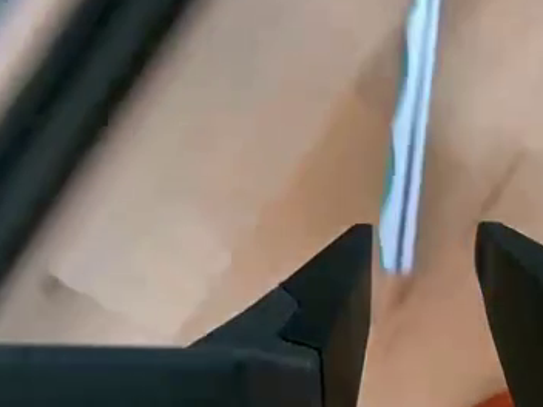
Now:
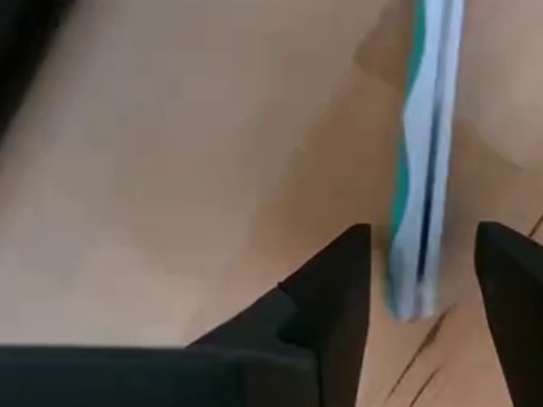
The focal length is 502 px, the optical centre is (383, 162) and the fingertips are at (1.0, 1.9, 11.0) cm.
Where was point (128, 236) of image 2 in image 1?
[185, 207]
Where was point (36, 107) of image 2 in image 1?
[129, 114]
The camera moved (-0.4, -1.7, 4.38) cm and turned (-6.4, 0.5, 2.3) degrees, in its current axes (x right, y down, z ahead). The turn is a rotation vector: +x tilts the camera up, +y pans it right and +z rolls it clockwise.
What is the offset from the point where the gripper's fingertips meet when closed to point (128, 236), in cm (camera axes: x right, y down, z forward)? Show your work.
Match in image 1: (185, 207)
Lens distortion: small
Corrected for the turn = (185, 207) rotated by (6.4, -0.5, -2.3) degrees = (182, 159)
Shift in y = 159 - 236 = -77 px
Pixels from centre = 159 - 162 = -3 px
Depth = (focal length · move down - pixels from centre · move ahead) / shift = (502 · (-1.7) - (-3) · 4.38) / (-77) = (-853.4 - (-13.14)) / (-77) = -840.26 / (-77) = 10.9 cm
Right of the camera = (x - centre x) · depth / focal length = (128 - 383) · 10.9 / 502 = -5.5 cm
Down from the camera = (y - centre y) · depth / focal length = (236 - 162) · 10.9 / 502 = 1.6 cm
From the fingertips = (right, down, depth) - fingertips = (-5.5, 1.6, 10.9) - (1.0, 1.9, 11.0) = (-6.5, -0.3, -0.1) cm
Between the fingers? no
